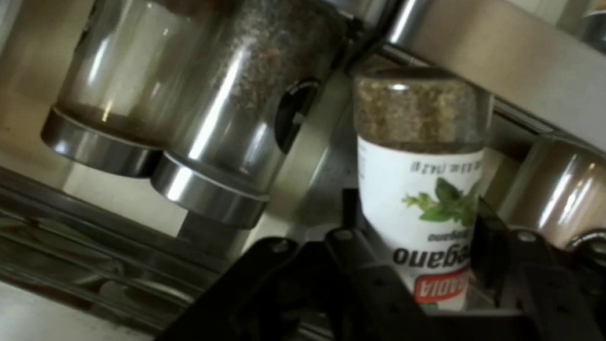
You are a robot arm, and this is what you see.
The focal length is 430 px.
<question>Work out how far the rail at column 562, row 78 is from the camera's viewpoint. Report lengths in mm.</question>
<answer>Roughly 117 millimetres from the viewpoint.</answer>
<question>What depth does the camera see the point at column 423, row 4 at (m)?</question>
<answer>The point at column 423, row 4 sits about 0.112 metres away.</answer>
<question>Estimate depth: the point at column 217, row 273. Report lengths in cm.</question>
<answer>It's about 19.8 centimetres away.</answer>
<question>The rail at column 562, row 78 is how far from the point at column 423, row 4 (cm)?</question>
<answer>Straight line: 4.6 centimetres.</answer>
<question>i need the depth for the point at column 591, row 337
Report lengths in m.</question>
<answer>Roughly 0.075 metres from the viewpoint.</answer>
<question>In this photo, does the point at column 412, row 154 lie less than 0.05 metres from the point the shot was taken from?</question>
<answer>Nope</answer>
